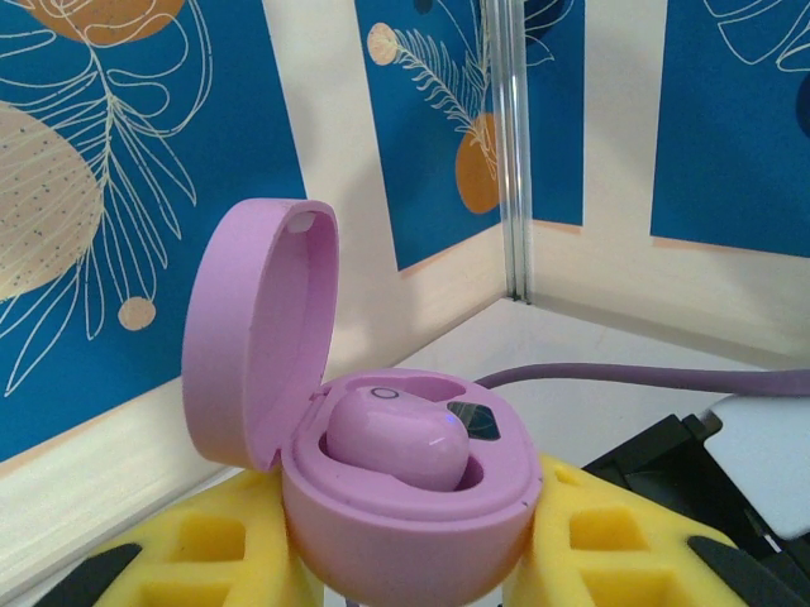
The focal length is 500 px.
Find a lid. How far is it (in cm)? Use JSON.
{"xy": [266, 344], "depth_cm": 8.4}
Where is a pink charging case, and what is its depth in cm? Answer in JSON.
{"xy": [384, 540], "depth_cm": 5.9}
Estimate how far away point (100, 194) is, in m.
0.470
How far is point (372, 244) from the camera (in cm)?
70.8
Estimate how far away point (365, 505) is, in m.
0.060
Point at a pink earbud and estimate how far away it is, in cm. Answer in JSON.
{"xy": [389, 430], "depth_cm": 6.8}
